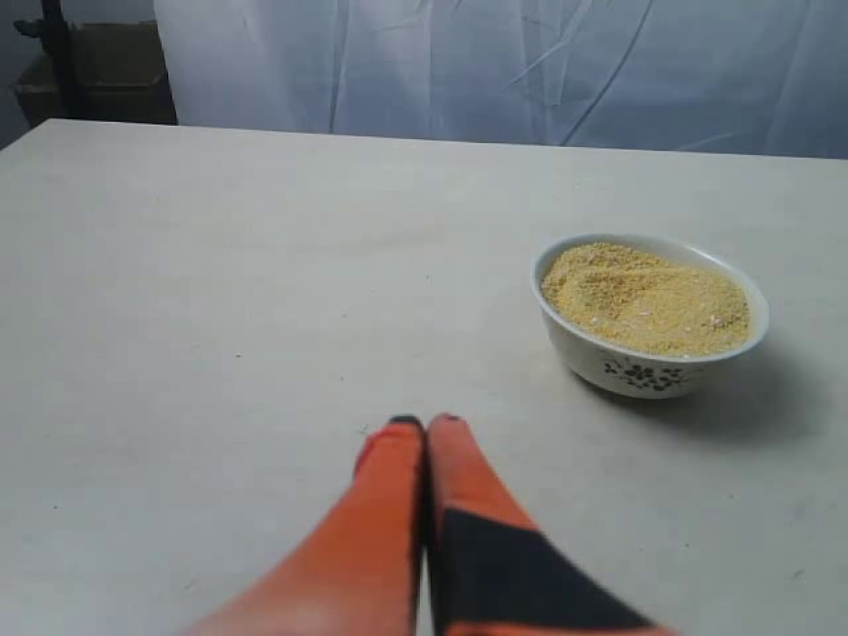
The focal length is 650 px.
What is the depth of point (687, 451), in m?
0.337
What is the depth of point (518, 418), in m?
0.354
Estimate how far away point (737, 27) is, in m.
0.702
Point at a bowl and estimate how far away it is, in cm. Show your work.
Location: (614, 367)
Edges: (543, 311), (768, 323)
Size in pixels = √((768 - 543)² + (323 - 311)²) = 225 px
Real size ≈ 11.7 cm
Distance from the camera = focal length · real size / size in pixels = 650 · 11.7 / 225 = 33.8 cm
